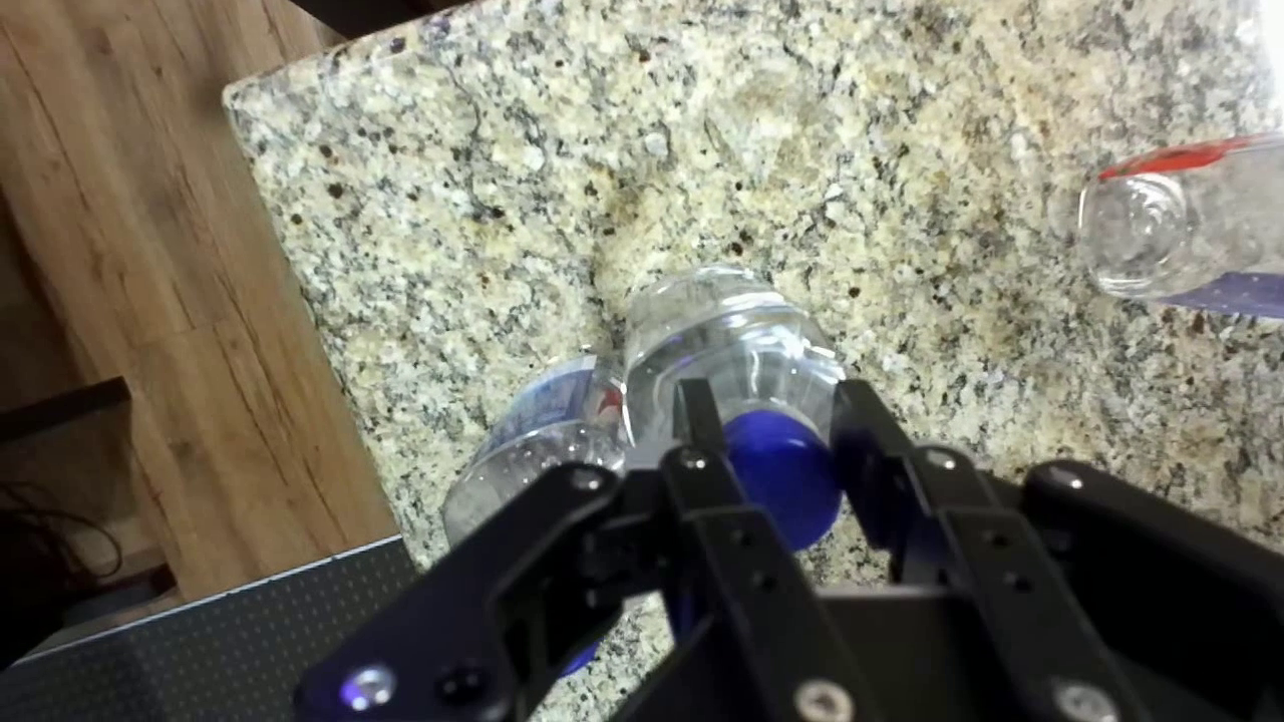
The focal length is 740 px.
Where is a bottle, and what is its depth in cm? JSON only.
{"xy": [1179, 209], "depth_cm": 27.6}
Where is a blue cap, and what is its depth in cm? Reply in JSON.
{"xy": [777, 452], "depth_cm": 15.8}
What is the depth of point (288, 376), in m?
1.191
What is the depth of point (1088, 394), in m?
0.361
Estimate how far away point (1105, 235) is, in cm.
32.4
